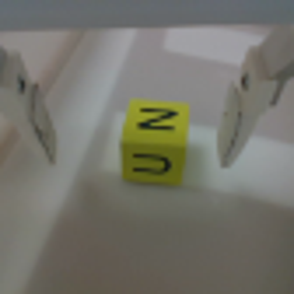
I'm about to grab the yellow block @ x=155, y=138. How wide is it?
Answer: Probably around 3.2 cm.
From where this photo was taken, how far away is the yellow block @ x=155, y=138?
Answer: It's roughly 20.0 cm from the lens.
